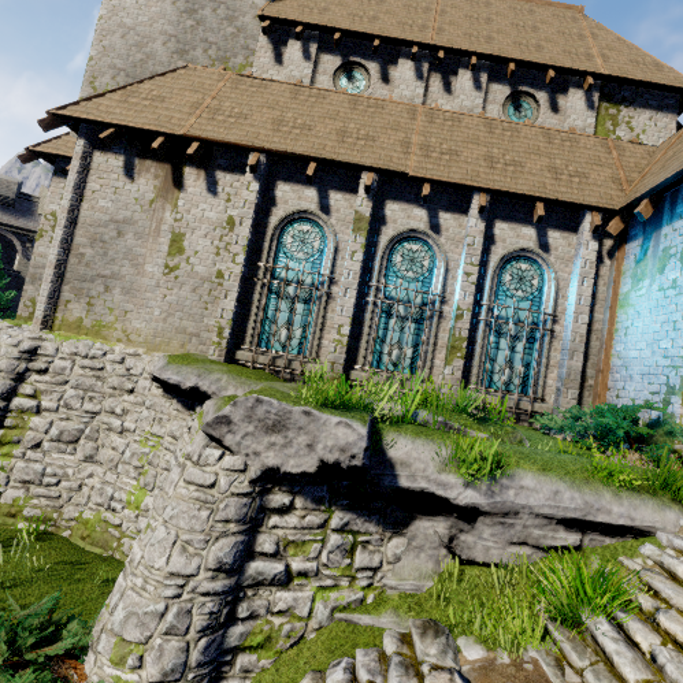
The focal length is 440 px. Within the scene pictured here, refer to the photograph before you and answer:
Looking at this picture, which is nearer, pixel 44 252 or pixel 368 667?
pixel 368 667

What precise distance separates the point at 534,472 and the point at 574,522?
0.89 meters

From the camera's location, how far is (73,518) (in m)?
10.8

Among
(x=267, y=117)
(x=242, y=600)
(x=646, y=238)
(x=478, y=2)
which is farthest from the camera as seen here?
(x=478, y=2)

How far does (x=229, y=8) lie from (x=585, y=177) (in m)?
13.5

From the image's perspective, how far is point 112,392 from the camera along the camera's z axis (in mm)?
11454

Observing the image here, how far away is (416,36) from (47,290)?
14.1 m

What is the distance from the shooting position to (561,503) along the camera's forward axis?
20.1ft

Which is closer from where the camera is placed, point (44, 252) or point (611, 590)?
point (611, 590)

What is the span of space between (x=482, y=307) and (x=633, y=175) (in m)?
5.96

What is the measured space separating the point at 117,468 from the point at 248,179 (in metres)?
7.70

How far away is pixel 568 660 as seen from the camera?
4972 millimetres

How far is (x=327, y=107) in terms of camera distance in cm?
1298

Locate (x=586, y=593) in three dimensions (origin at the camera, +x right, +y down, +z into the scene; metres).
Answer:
(3.07, 3.14, 5.32)

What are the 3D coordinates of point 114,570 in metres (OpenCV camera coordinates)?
(-4.49, 4.55, 9.33)

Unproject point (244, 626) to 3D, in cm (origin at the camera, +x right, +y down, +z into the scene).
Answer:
(-128, 382, 616)

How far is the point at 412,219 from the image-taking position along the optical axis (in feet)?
38.2

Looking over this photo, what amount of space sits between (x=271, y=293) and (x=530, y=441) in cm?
737

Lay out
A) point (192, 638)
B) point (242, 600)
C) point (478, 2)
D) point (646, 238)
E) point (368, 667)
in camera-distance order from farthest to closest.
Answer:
point (478, 2) → point (646, 238) → point (242, 600) → point (192, 638) → point (368, 667)

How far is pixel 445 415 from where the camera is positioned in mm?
8060

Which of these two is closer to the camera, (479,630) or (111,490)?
(479,630)

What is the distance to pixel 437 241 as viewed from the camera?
37.6 ft

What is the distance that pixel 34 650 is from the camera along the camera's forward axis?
5798 mm
